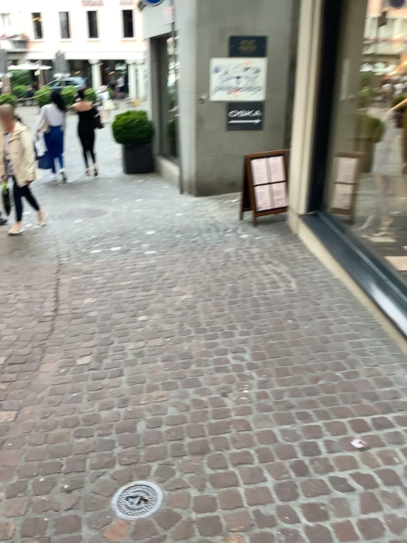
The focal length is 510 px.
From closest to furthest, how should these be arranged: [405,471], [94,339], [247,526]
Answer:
[247,526] → [405,471] → [94,339]

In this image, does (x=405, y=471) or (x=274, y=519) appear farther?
(x=405, y=471)

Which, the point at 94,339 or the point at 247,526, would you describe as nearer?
the point at 247,526

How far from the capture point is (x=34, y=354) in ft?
10.5

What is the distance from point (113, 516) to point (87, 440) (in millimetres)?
495

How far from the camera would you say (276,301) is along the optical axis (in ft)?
12.8

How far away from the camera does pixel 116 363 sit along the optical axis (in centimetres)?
308

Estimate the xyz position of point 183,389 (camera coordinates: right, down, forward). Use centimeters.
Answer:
(-11, 64, 278)

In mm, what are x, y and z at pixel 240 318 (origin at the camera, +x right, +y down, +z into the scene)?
(263, 331, 3628)

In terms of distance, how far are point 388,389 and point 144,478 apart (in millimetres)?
1361

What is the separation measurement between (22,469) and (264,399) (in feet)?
3.92

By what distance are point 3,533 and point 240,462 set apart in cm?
96

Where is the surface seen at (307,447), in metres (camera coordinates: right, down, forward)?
(0.46, 0.78, 2.28)

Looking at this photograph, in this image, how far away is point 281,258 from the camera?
4.89 meters

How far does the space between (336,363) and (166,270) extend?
212 centimetres

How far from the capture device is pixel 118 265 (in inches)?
191

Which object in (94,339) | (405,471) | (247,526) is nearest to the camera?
(247,526)

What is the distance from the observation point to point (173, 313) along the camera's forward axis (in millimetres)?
3762

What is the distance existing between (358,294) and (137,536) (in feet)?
8.41

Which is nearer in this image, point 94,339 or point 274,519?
point 274,519

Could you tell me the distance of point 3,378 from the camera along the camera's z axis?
116 inches

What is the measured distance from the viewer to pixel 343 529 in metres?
1.86

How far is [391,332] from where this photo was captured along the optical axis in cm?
328
